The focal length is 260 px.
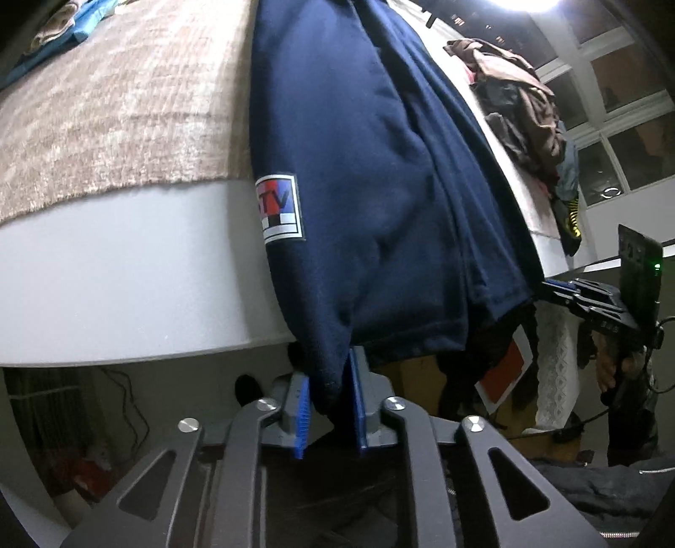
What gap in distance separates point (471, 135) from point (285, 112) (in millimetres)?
205

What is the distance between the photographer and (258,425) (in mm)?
69

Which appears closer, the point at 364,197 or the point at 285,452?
the point at 285,452

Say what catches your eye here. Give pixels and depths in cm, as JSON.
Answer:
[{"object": "table", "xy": [126, 274], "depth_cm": 8.4}, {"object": "navy garment", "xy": [359, 168], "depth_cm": 13.7}]

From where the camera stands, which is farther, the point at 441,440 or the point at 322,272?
the point at 322,272

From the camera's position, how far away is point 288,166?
109 mm

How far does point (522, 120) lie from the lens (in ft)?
0.881

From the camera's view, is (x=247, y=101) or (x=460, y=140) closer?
(x=247, y=101)

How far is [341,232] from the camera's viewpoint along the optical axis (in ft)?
0.415

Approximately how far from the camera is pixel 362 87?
152 millimetres

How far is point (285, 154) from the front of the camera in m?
0.109

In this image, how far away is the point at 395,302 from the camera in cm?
13.6

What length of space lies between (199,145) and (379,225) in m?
0.106

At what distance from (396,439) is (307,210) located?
0.326 feet

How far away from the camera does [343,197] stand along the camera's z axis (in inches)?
5.12

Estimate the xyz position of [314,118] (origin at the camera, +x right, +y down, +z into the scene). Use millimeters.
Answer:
(-12, -96, 126)

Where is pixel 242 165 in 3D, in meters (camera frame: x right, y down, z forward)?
(-0.047, -0.061, 0.115)
